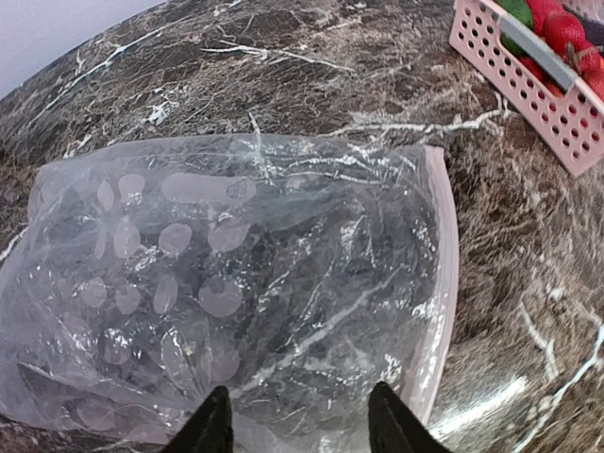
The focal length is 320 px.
gripper-frame vertical shift to the pink slotted basket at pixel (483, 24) ... Up by 167mm.
side offset from the fingertips to the pink slotted basket ... Right by 169mm.
the pink slotted basket forward separation from fingertips along the tool axis ... 214mm.
